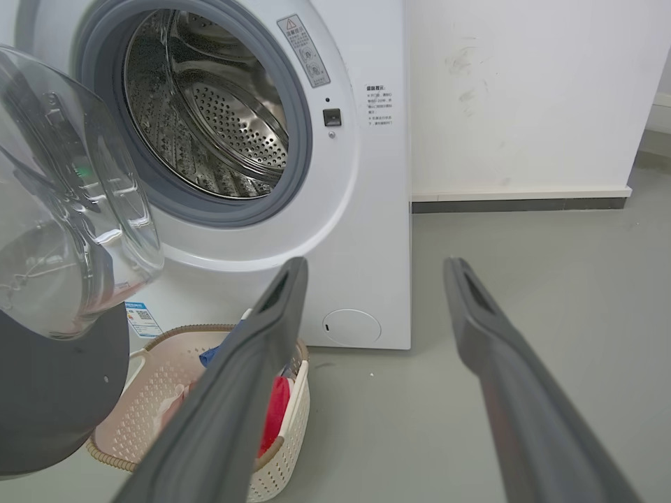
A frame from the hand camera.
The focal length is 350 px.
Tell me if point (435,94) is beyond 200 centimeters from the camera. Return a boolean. False
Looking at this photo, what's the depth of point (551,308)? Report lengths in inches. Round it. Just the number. 29
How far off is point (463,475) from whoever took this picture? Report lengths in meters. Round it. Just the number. 0.51
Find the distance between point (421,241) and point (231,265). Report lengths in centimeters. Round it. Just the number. 59
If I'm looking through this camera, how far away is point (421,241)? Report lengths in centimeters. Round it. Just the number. 102
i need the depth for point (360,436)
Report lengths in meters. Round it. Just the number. 0.59
